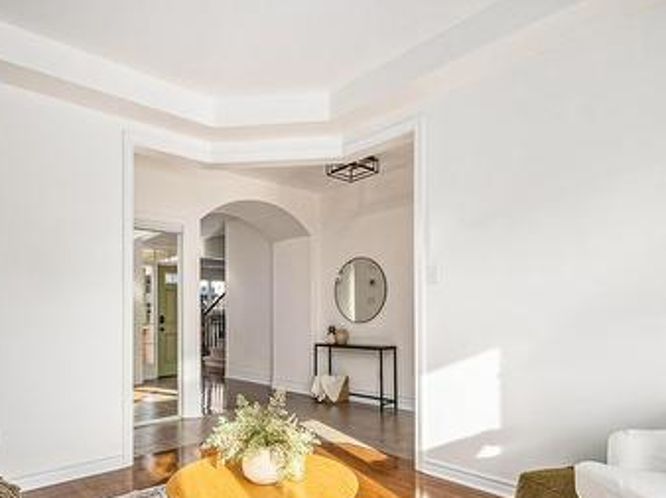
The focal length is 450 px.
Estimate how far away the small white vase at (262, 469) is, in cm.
186.6
